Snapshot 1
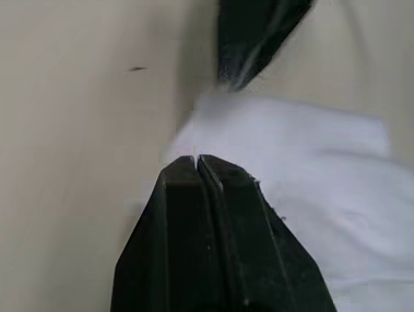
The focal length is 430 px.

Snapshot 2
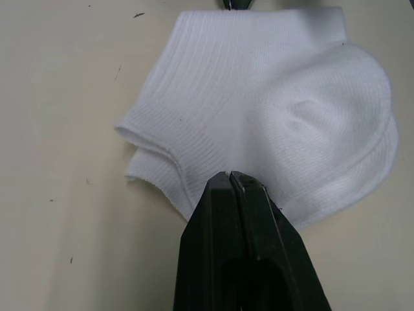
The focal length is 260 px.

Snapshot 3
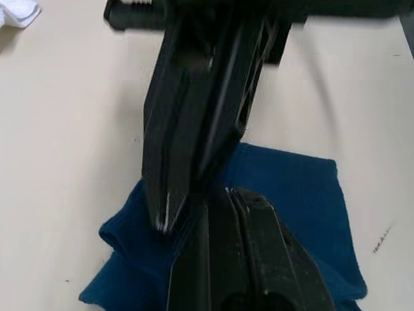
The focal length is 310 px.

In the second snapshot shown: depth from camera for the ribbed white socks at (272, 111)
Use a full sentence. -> The ribbed white socks at (272, 111) have a depth from the camera of 9.6 cm.
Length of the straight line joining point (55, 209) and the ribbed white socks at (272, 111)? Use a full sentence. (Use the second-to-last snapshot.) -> Measured point to point, point (55, 209) and the ribbed white socks at (272, 111) are 10.3 cm apart.
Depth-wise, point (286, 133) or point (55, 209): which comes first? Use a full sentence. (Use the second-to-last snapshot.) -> Out of point (286, 133) and point (55, 209), closest to the camera is point (286, 133).
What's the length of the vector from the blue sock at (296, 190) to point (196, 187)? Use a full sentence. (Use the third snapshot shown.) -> The actual distance between the blue sock at (296, 190) and point (196, 187) is close to 6.9 cm.
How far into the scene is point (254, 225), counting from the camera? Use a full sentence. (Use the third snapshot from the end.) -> The distance from the camera to point (254, 225) comes out to 6.9 cm.
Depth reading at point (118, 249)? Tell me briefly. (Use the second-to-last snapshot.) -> The depth of point (118, 249) is 10.2 cm.
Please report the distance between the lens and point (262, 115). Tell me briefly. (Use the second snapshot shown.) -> Point (262, 115) is at a depth of 9.7 cm.
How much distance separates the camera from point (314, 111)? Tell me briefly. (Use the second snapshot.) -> Point (314, 111) lies at roughly 9.4 cm from the camera.
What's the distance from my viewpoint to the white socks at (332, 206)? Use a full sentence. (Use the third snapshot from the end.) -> The white socks at (332, 206) lie at roughly 13.5 cm from the camera.
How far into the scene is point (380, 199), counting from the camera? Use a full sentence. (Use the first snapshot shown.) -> From where the picture was taken, point (380, 199) is about 14.0 cm away.
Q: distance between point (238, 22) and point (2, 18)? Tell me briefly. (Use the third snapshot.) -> From point (238, 22) to point (2, 18) it is 23.1 cm.
